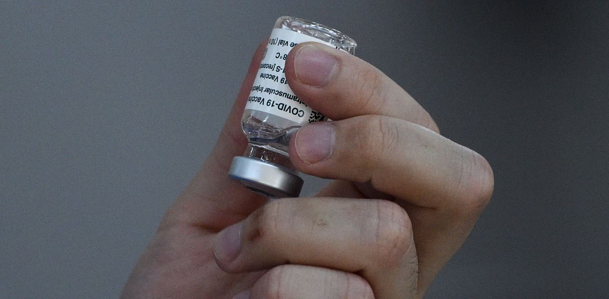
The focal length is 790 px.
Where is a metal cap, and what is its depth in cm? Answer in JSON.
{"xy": [265, 177], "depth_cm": 21.0}
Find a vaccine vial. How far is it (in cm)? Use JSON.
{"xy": [278, 110], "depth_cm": 20.3}
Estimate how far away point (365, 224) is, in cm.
19.8
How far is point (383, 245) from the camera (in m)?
0.198
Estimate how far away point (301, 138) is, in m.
0.199
